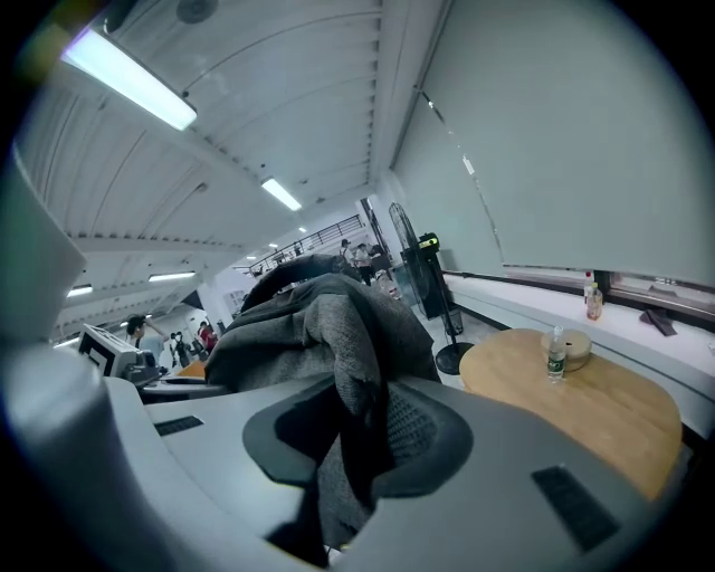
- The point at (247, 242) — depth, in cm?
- 479.8cm.
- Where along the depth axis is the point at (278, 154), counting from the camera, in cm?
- 224.1cm.
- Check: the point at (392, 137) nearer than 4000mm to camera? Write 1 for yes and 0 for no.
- 1
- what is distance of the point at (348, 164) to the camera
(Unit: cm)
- 339.0cm.
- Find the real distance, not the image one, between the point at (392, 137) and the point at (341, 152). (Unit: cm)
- 105.1cm.
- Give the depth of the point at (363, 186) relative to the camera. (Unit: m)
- 4.693m.
